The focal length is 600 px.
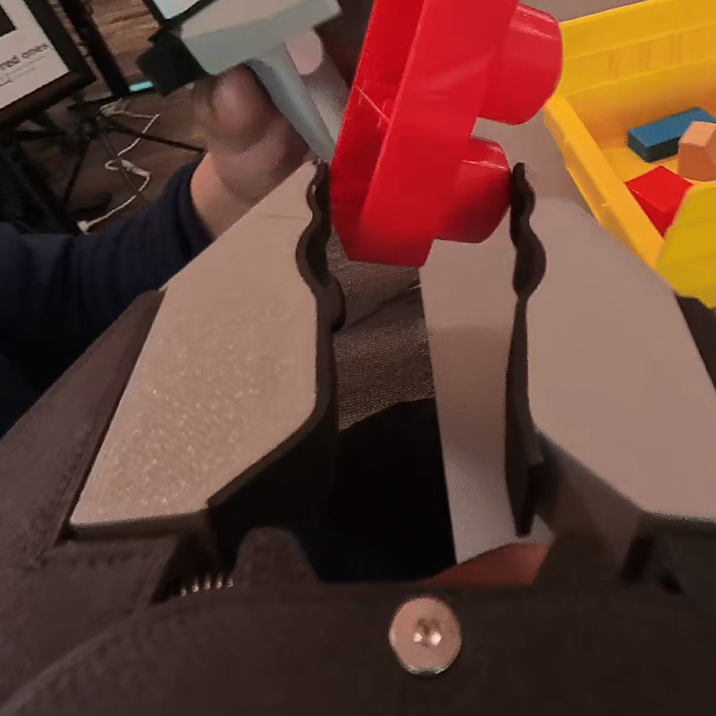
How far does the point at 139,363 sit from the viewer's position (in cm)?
8.6

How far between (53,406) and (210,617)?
1.49 inches

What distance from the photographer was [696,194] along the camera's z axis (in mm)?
240

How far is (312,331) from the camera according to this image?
0.287 ft

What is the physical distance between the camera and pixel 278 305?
0.303ft

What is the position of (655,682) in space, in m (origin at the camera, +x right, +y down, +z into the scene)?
(0.024, 0.024, 0.052)

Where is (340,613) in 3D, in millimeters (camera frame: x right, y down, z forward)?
(-1, 20, 58)

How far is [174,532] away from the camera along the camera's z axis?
69mm

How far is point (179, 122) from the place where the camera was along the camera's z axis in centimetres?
252.2

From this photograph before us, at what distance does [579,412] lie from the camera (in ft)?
0.244

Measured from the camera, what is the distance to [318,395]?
0.079m

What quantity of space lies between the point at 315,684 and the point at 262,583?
0.039ft

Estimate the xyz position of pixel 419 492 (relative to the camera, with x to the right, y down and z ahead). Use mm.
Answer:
(49, 93, 484)

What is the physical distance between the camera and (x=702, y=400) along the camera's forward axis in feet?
0.244
